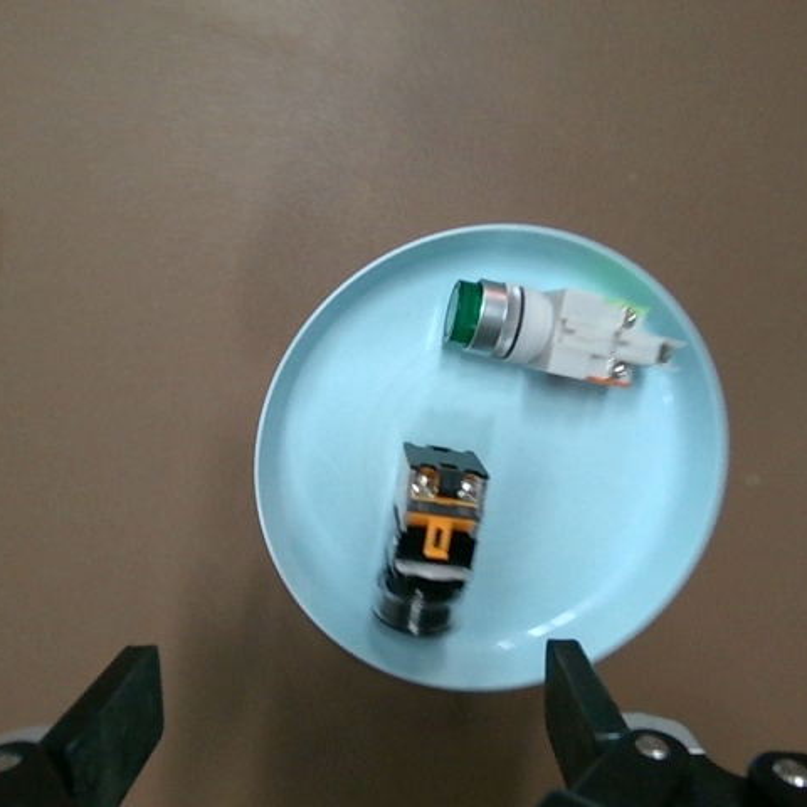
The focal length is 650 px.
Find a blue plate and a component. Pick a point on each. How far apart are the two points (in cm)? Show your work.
Blue plate: pixel (607, 478), depth ~ 26.8 cm
Component: pixel (567, 332), depth ~ 22.2 cm
Offset across the image ~ 6.2 cm
Depth offset = 26.8 - 22.2 = 4.6 cm
Total distance = sqrt(offset across the image**2 + depth offset**2) = sqrt(6.2**2 + 4.6**2) = 7.7 cm
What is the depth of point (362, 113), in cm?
23.7
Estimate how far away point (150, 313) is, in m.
0.242
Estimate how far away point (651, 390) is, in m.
0.262
